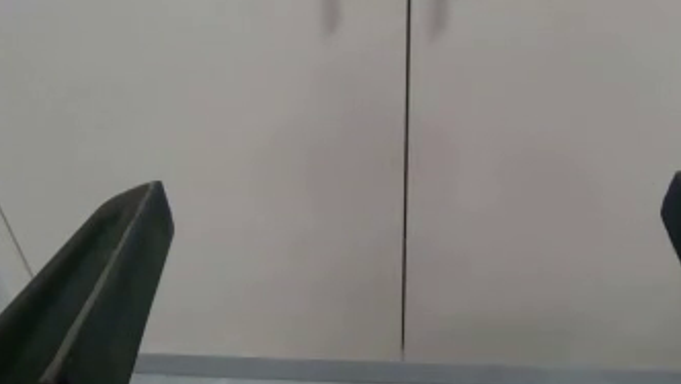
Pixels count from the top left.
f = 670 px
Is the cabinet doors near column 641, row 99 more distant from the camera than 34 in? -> No
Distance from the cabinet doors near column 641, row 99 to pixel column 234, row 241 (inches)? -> Around 15 in.
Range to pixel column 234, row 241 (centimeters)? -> The depth is 66 cm.
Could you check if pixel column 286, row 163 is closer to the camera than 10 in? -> No
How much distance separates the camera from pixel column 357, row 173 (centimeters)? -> Close to 60 cm.
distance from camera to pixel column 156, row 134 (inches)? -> 23 in from the camera.
